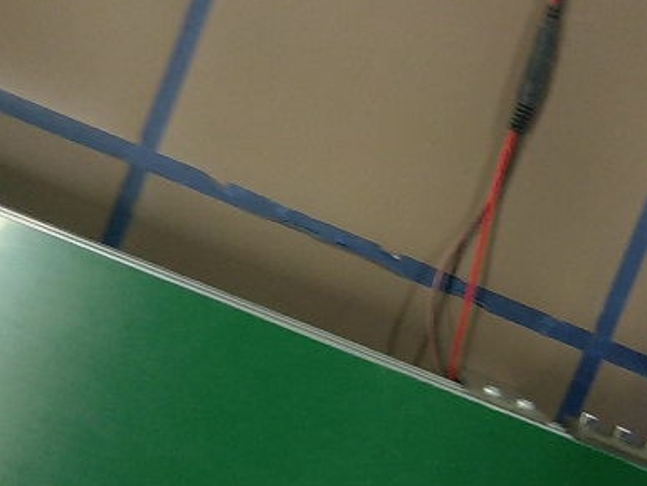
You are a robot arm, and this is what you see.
depth of the spot at pixel (503, 300) (millimeters):
376
the spot at pixel (570, 243) depth (millimeters):
374
measured depth of the spot at pixel (499, 259) (millimeters):
376
camera range to the spot at pixel (368, 2) (millimeters):
377
3D distance between the spot at pixel (503, 300) and the spot at pixel (105, 34) (millimeters):
229
line length the spot at pixel (570, 243) to the spot at pixel (595, 416) (millimeters):
86
